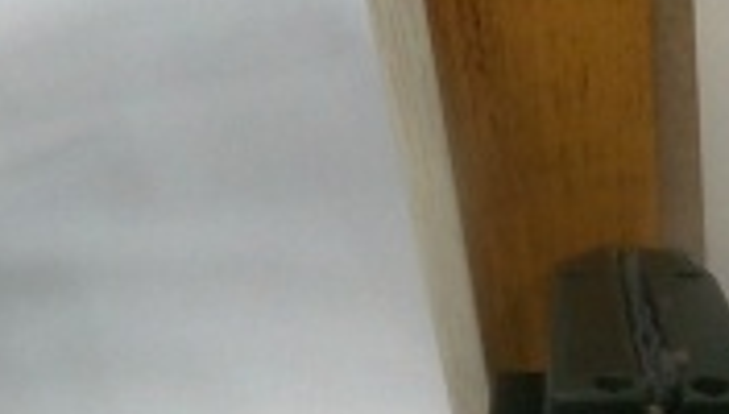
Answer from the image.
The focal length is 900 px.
Can you tell how far point (x=333, y=39) is from the camera? No need to be exact.
Answer: 0.30 metres.
Estimate how far from the lens point (x=316, y=51) is. No need to be exact.
Answer: 0.30 metres.
How far into the scene is point (x=84, y=275), counting from the camera? No need to be exact.
Answer: 0.25 metres.
Relative to point (x=590, y=188), how far back does point (x=267, y=283) sit? No need to be exact.
Answer: 0.13 metres.
What's the distance to point (x=523, y=76) from the camera position? No need to be exact.
Answer: 0.10 metres.
Looking at this photo, what's the depth of point (x=10, y=22)? No need to be exact.
Answer: 0.34 metres.
Estimate, in the real 3D scene, the distance from point (x=590, y=188) to point (x=333, y=39). No need to be exact.
Answer: 0.21 metres.
